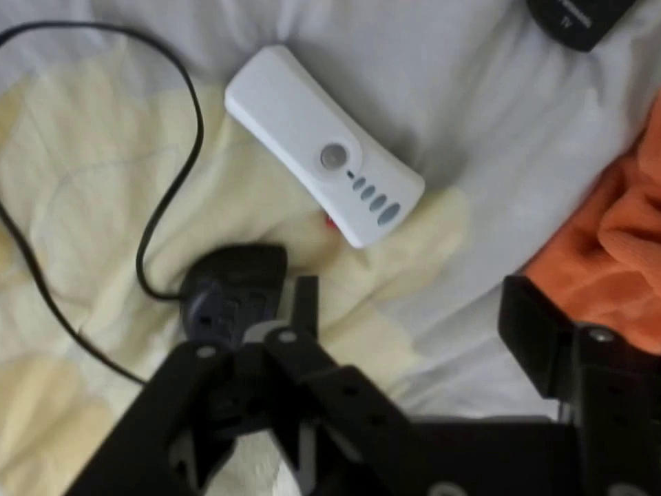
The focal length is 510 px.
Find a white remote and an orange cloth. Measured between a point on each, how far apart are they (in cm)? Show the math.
White remote: at (361, 183), depth ~ 29.4 cm
Orange cloth: at (643, 266), depth ~ 27.5 cm
Gap across the image ~ 15.9 cm
Depth gap = 29.4 - 27.5 = 1.9 cm
Straight-line distance = sqrt(gap across the image**2 + depth gap**2) = sqrt(15.9**2 + 1.9**2) = 16.0 cm
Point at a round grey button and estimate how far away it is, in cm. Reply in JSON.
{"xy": [334, 156], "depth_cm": 28.7}
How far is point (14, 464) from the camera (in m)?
0.431
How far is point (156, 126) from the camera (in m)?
0.298
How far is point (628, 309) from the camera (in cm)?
39.0
